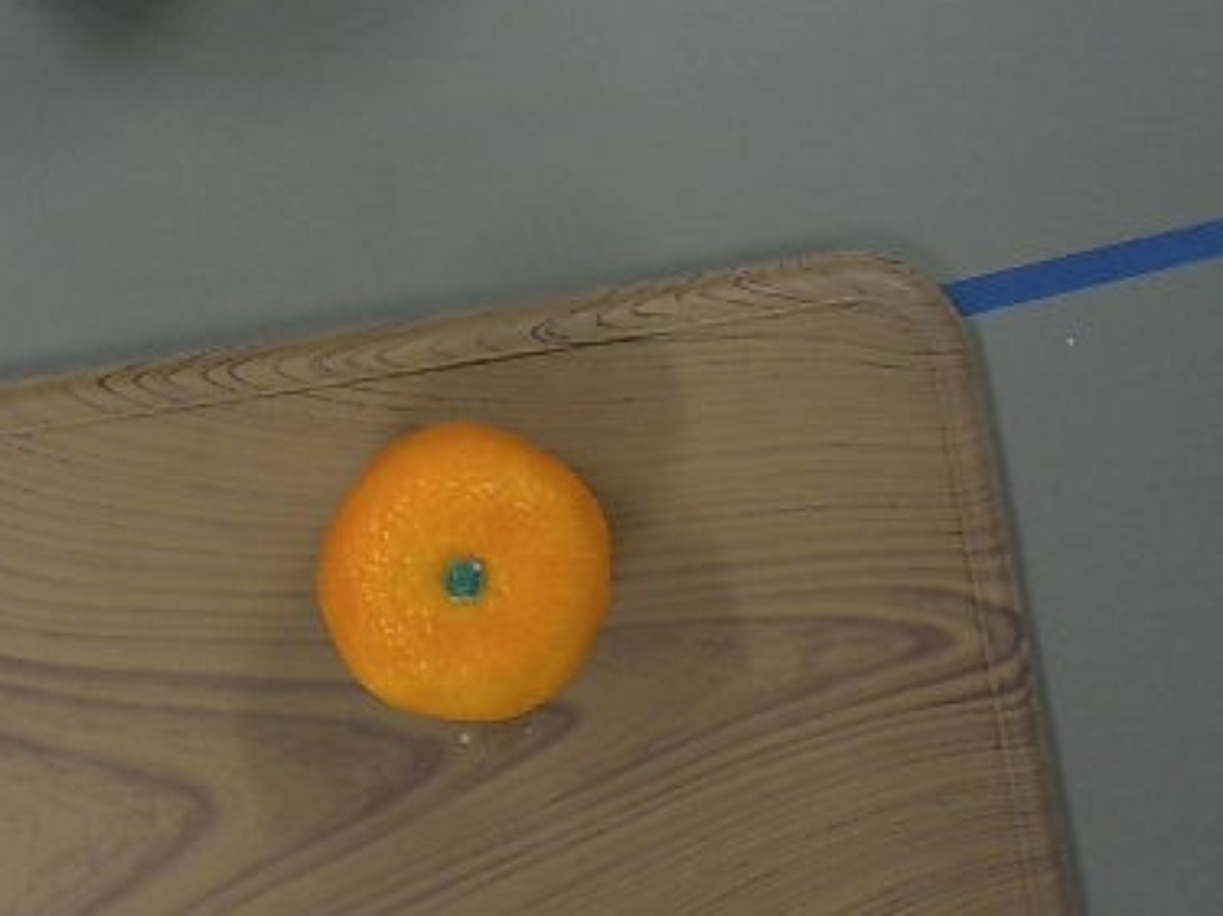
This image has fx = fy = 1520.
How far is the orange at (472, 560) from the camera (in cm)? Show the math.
True size ≈ 6.7 cm
Endpoints: (400, 705), (531, 443)
Size in pixels = √((531 - 400)² + (705 - 443)²) = 293 px
Depth = focal length · true size / size in pixels = 1520 · 6.7 / 293 = 34.8 cm
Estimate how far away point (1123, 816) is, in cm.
40.7
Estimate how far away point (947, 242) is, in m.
0.421
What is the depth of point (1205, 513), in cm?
41.7
